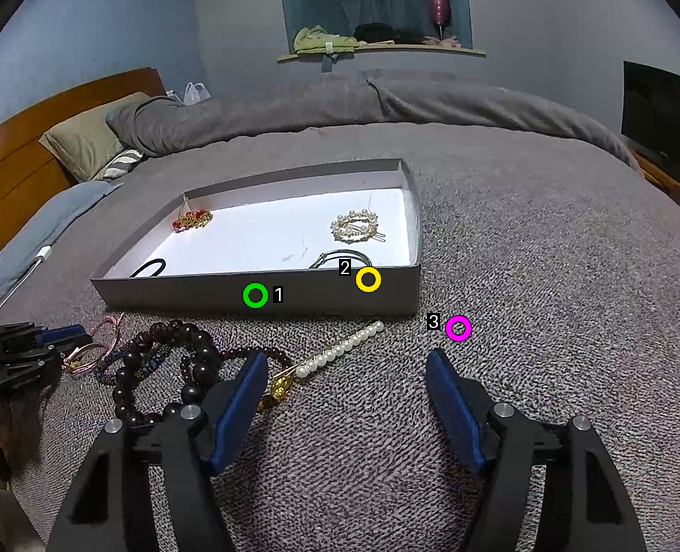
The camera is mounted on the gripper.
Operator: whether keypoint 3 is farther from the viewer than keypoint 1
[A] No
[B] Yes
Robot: A
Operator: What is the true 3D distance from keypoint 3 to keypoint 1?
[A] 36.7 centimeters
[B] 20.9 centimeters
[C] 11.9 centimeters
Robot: C
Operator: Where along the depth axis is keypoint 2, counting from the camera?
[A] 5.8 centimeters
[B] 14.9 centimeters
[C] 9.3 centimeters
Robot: B
